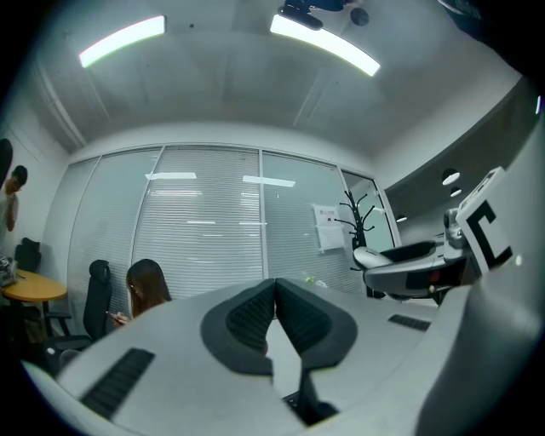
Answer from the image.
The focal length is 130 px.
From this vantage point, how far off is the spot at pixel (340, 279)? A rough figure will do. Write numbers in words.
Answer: one hundred five centimetres
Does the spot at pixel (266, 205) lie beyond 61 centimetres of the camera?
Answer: yes
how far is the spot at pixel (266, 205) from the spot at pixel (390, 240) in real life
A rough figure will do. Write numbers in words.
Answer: one hundred ninety-one centimetres
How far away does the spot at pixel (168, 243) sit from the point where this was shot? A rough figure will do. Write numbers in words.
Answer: seventy-eight centimetres
